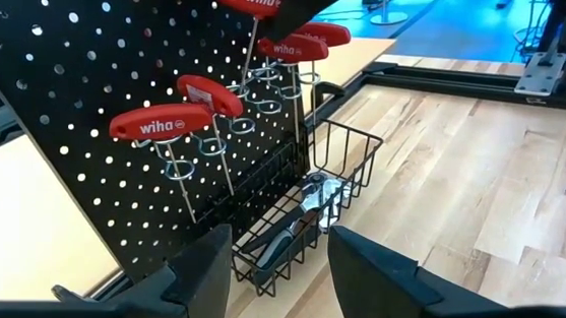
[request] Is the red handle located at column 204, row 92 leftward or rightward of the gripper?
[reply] left
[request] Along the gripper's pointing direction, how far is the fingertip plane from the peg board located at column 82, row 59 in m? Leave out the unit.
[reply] 0.155
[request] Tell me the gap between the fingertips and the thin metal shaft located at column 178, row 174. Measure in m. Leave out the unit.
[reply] 0.230
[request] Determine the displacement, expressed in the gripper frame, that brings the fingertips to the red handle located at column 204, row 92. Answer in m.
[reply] left 0.047, then up 0.034, then forward 0.172
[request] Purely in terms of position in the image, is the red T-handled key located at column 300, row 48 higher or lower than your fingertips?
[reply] higher
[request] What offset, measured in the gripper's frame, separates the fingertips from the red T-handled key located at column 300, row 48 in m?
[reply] right 0.038, then up 0.071, then forward 0.251
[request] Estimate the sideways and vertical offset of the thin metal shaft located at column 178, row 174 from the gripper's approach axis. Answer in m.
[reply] left 0.081, then down 0.046
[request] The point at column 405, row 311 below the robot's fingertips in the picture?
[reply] yes
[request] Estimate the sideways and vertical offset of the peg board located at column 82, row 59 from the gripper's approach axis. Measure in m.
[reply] left 0.132, then up 0.059
